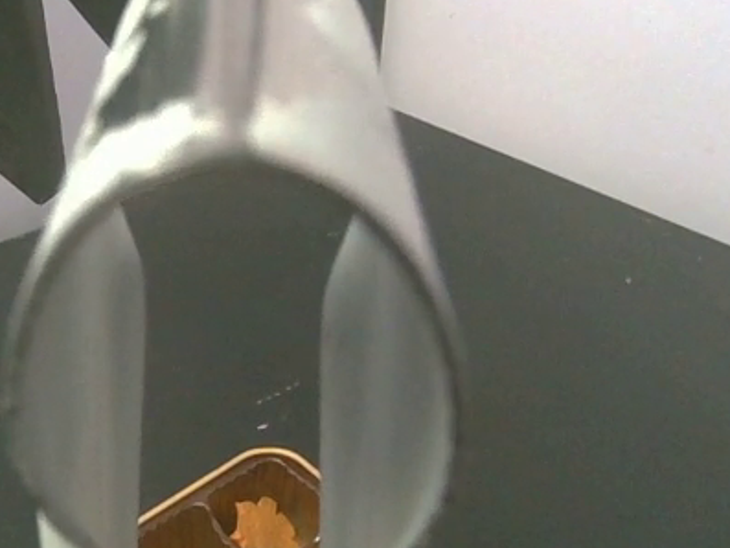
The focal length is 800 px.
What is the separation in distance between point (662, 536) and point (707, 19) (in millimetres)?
400

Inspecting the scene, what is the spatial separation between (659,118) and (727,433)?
0.30 meters

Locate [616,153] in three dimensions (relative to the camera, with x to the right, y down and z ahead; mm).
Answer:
(208, -102, 730)

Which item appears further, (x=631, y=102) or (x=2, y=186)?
(x=631, y=102)

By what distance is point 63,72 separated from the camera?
2.073ft

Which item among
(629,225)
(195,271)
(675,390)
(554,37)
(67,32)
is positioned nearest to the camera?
(675,390)

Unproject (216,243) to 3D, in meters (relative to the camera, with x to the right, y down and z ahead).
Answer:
(-0.115, -0.023, 0.605)

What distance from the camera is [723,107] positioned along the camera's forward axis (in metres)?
0.66

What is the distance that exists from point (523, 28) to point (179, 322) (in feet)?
1.40

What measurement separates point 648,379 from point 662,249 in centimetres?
16.5

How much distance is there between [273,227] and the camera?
0.63 meters

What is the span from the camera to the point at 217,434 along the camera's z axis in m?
0.44

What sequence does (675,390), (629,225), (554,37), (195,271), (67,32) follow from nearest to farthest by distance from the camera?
(675,390), (195,271), (67,32), (629,225), (554,37)

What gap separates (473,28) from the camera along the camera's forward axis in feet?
2.57

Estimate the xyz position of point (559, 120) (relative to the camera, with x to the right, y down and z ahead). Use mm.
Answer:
(167, -136, 755)

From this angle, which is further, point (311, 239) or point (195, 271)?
point (311, 239)

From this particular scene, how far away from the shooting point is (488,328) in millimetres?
544

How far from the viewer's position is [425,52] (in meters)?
0.83

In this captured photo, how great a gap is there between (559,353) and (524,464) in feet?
0.34

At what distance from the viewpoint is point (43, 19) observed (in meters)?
0.18

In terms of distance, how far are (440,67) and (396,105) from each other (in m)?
0.07

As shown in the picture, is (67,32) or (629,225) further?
(629,225)

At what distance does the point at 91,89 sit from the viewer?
0.66 meters
